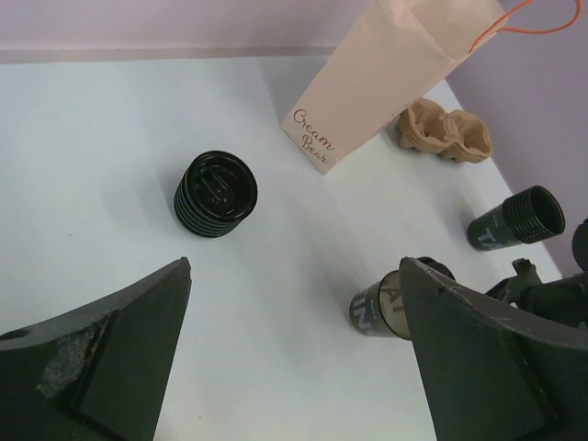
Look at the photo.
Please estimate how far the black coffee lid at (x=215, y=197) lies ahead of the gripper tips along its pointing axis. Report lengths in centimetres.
21.5 centimetres

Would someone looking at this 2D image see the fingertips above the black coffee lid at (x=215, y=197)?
no

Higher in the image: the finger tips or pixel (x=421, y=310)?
the finger tips

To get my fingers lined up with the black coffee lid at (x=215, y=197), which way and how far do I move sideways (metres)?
0.095 metres to the left

